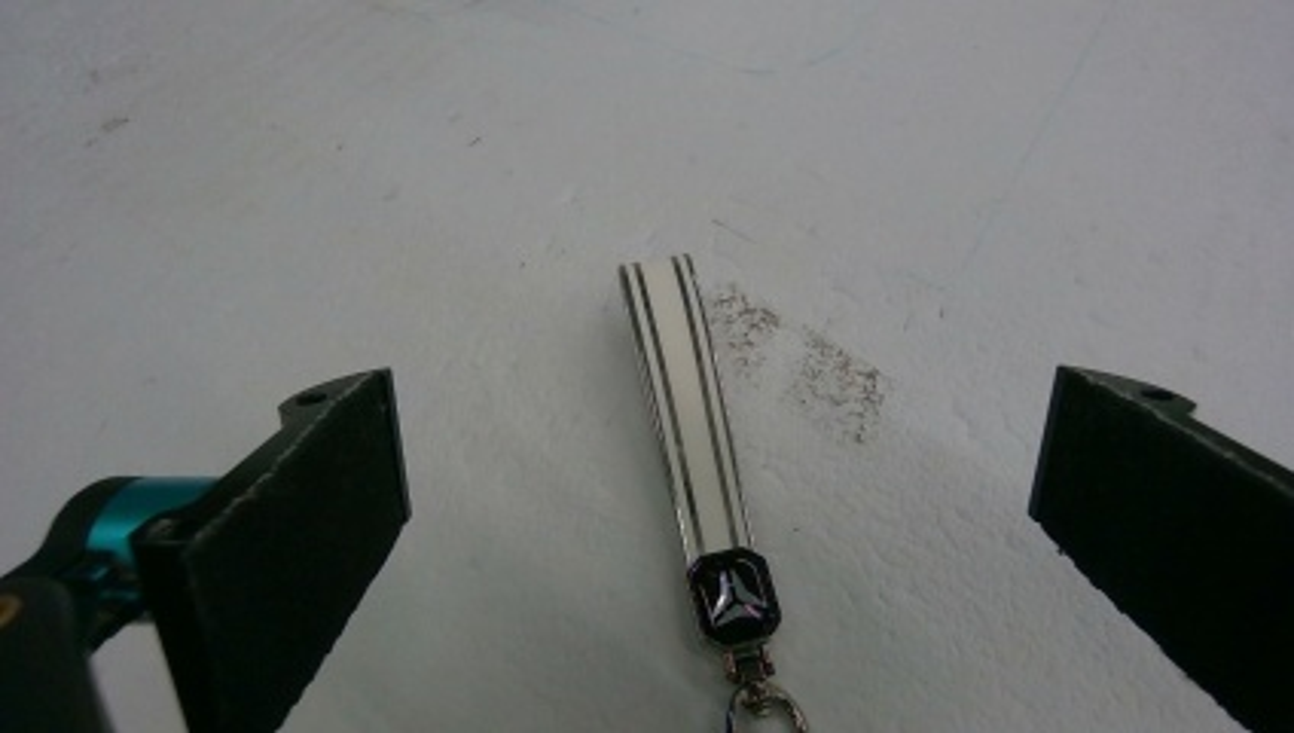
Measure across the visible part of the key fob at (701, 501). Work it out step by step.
Real span ≈ 1.4 cm
Opposite edges: (675, 508), (740, 492)
Span in pixels = √((740 - 675)² + (508 - 492)²) = 67 px
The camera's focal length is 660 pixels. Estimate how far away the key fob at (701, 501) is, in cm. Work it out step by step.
Distance = focal length × real span / span in pixels = 660 × 1.4 / 67 = 13.8 cm
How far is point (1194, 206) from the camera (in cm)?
18.5
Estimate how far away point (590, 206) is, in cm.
19.2
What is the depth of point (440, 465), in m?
0.152
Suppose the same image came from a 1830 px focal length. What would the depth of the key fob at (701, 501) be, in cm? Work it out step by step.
Distance = focal length × real span / span in pixels = 1830 × 1.4 / 67 = 38.2 cm
